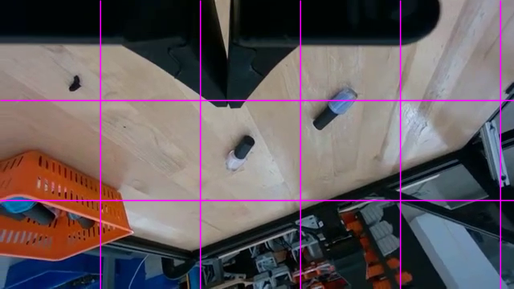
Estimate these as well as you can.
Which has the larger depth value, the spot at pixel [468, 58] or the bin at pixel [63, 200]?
The spot at pixel [468, 58]
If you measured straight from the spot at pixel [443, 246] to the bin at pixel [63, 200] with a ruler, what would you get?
462.6 centimetres
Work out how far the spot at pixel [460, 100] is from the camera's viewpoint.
41.3 centimetres
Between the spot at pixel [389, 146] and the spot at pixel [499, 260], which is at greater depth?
The spot at pixel [499, 260]
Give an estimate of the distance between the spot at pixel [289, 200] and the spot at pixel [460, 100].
35.5 centimetres
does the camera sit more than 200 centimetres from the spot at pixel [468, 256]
Yes
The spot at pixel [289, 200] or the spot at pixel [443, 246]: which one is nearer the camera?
The spot at pixel [289, 200]
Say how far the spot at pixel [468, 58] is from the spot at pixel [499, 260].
467.5 centimetres
